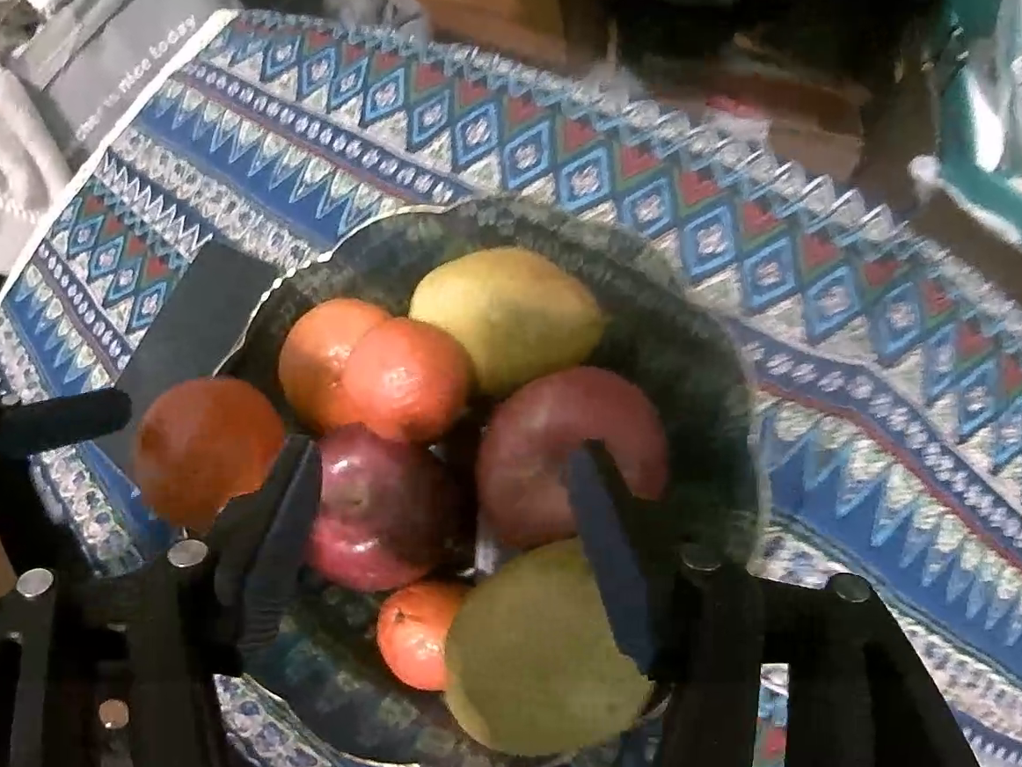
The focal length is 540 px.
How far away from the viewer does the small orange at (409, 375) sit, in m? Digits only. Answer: 0.187
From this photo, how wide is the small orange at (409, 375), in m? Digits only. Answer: 0.045
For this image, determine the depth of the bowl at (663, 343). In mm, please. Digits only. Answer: 203
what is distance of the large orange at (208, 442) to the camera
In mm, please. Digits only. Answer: 183
